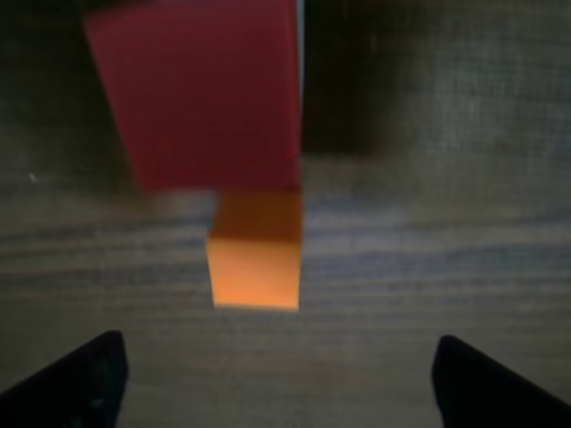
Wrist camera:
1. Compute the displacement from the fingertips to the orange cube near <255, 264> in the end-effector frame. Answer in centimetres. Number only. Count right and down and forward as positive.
(-0.6, -1.8, 1.4)
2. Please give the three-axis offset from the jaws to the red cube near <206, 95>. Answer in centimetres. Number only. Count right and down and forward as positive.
(-0.8, -6.6, -1.8)
